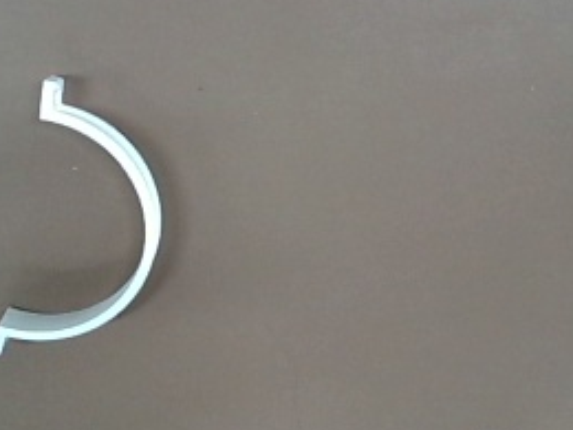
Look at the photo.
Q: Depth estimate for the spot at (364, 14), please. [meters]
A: Estimated at 0.540 m.
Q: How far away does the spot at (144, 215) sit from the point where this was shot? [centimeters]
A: 57.8 cm from the camera.
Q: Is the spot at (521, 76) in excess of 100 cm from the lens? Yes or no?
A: No
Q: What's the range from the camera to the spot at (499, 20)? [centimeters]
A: Approximately 54.2 cm.
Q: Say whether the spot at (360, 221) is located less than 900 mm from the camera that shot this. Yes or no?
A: Yes
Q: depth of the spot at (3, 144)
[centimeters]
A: The camera is 56.4 cm from the spot at (3, 144).
